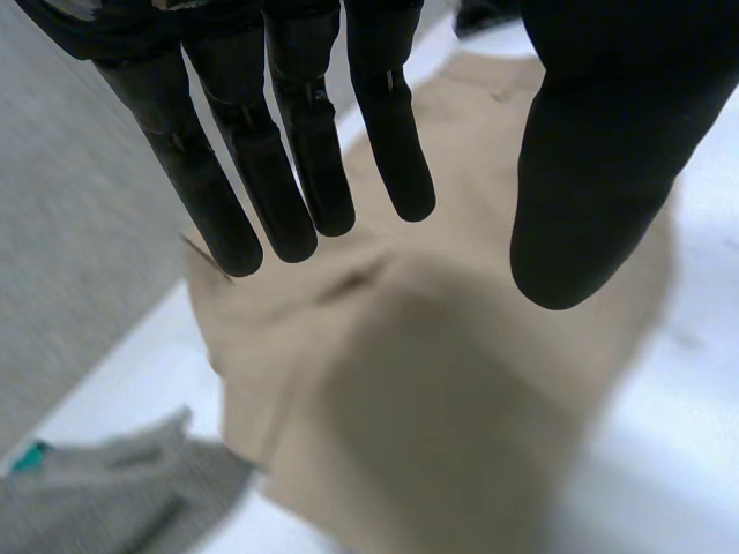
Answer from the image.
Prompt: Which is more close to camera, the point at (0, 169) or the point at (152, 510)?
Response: the point at (152, 510)

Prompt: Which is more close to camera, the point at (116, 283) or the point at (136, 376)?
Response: the point at (136, 376)

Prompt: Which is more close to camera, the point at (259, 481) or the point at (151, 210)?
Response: the point at (259, 481)

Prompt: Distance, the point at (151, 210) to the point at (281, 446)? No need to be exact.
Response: 521 millimeters

